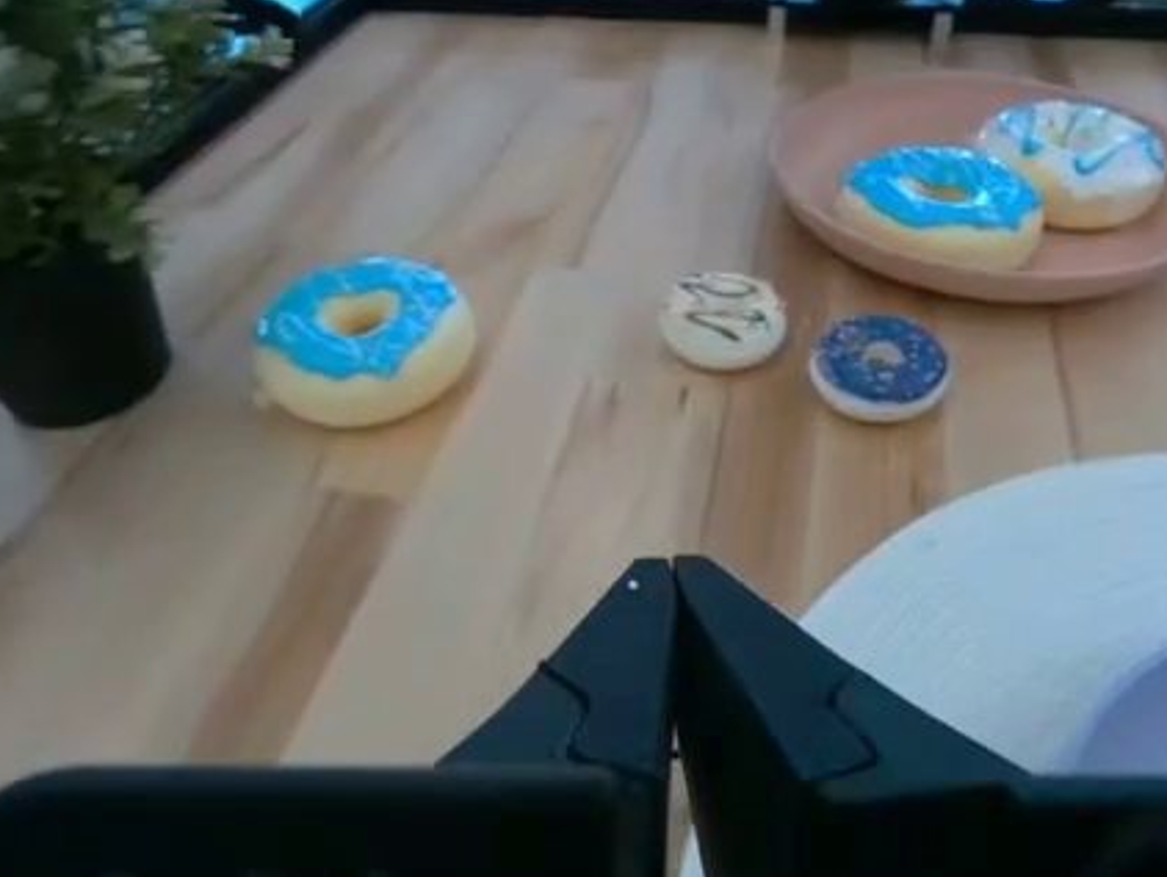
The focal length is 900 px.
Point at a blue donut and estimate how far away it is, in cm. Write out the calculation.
Position in the image: (880, 363)
Edges: (814, 361), (947, 361)
Span in the image = 947 - 814 = 133 px
Actual span ~ 4.7 cm
Depth = focal length * actual span / span in the image = 900 * 4.7 / 133 = 31.8 cm
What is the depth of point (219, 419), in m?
0.338
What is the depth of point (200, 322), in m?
0.385
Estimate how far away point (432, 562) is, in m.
0.283
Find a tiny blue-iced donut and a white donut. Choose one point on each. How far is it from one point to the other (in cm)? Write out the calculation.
Tiny blue-iced donut: pixel (936, 200), depth ~ 36.4 cm
White donut: pixel (1082, 150), depth ~ 38.6 cm
Offset in the image plane ~ 7.8 cm
Depth offset = 38.6 - 36.4 = 2.2 cm
Total distance = sqrt(offset in the image plane**2 + depth offset**2) = sqrt(7.8**2 + 2.2**2) = 8.1 cm
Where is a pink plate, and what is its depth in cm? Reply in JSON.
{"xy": [861, 120], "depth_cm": 45.8}
